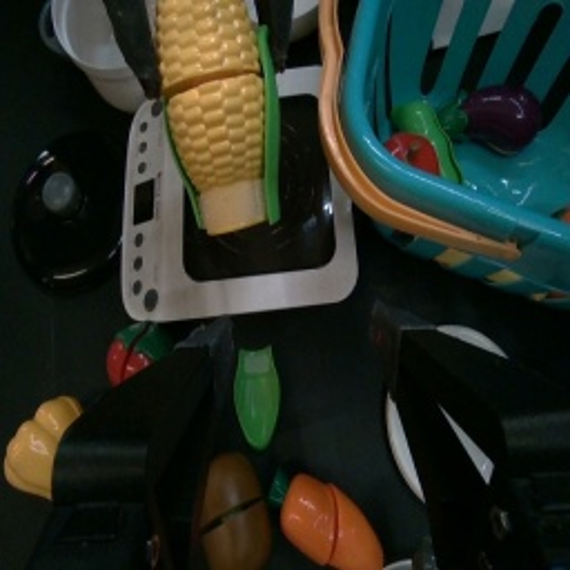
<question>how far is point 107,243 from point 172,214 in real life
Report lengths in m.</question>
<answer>0.061</answer>
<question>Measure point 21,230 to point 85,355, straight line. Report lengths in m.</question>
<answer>0.106</answer>
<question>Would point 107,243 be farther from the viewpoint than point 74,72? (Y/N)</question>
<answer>N</answer>
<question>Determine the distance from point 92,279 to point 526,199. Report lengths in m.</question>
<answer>0.367</answer>
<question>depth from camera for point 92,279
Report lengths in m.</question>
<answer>0.294</answer>
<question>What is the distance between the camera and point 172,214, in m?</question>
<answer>0.280</answer>
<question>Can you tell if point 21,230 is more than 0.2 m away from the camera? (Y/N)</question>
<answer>Y</answer>
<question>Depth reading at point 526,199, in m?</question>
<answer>0.287</answer>
